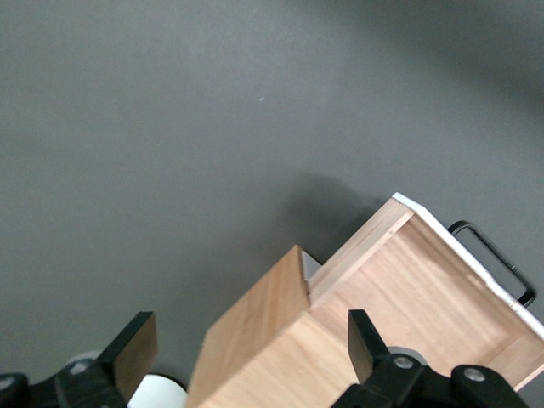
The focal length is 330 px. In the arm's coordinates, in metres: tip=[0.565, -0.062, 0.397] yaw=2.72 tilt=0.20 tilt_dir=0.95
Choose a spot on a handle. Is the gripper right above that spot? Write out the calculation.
Handle: pixel (463, 225)
Going straight down, the gripper lands at: (277, 177)
Error right in the picture ~ 0.241 m
Error up in the picture ~ -0.037 m
Picture right, in the arm's axes = (cos(yaw), sin(yaw)) = (cos(2.72), sin(2.72)) = (-0.912, 0.409)
Picture up, in the arm's axes = (-sin(yaw), cos(yaw)) = (-0.409, -0.912)
Move = error right * picture right + error up * picture up = 0.241 * (-0.912, 0.409) + (-0.037) * (-0.409, -0.912) = (-0.205, 0.132) m
Target = tip + move = (0.565, -0.062) + (-0.205, 0.132) = (0.360, 0.070) m
Distance to move = sqrt((-0.205)**2 + 0.132**2) = 0.244 m
Lined up (within 0.02 m)? 0.244 >= 0.02, so no
